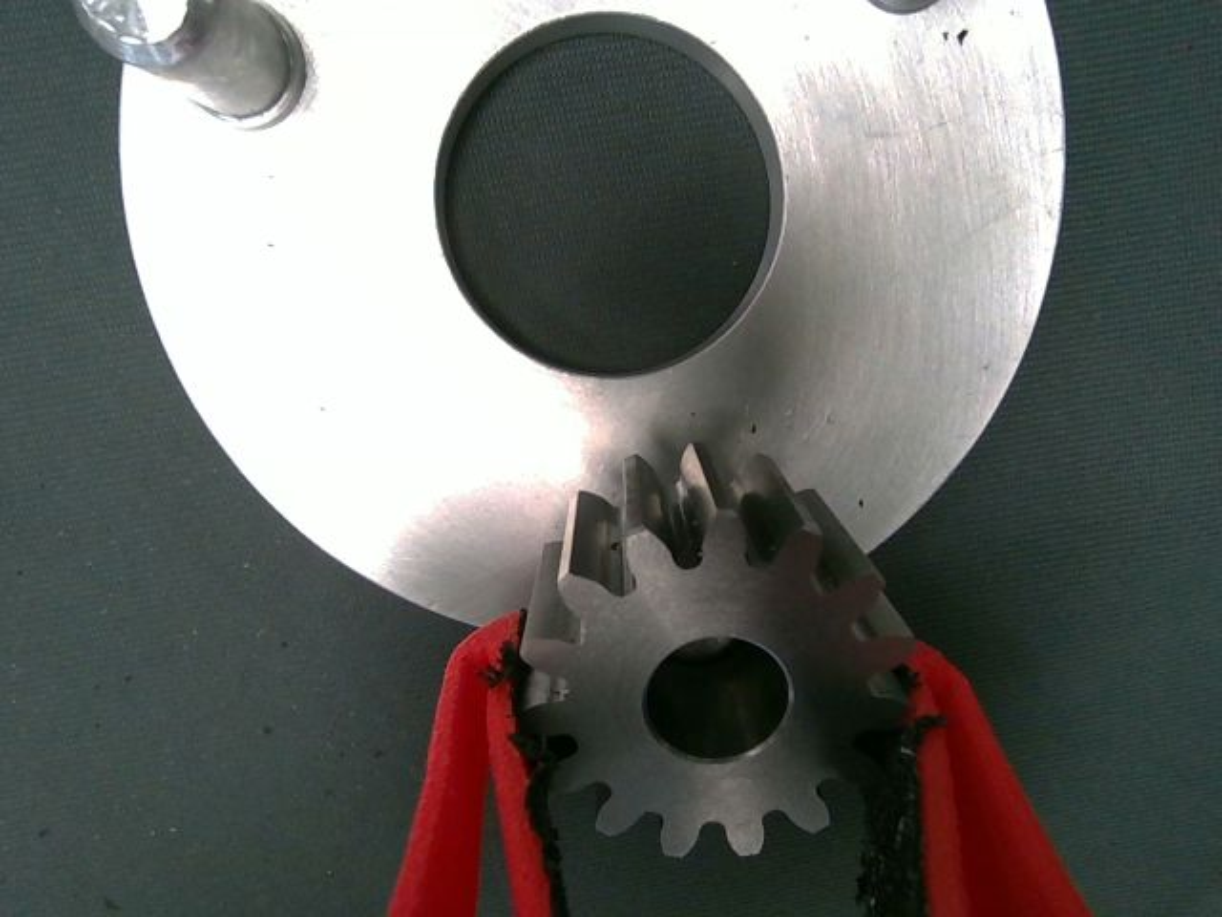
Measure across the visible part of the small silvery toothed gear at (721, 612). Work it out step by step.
Real size ≈ 4.7 cm
Endpoints: (682, 854), (747, 462)
Apparent size = √((747 − 682)² + (854 − 462)²) = 397 px
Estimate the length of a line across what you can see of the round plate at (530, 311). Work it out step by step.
Real size ≈ 13.2 cm
Endpoints: (151, 311), (1037, 311)
Apparent size = 1037 − 151 = 886 px
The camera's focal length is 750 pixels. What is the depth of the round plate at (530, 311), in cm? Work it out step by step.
Depth = focal length × real size / apparent size = 750 × 13.2 / 886 = 11.2 cm
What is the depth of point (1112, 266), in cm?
12.0
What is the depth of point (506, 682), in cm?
8.0
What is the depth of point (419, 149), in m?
0.103
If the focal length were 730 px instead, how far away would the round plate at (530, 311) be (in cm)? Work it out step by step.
Depth = focal length × real size / apparent size = 730 × 13.2 / 886 = 10.9 cm
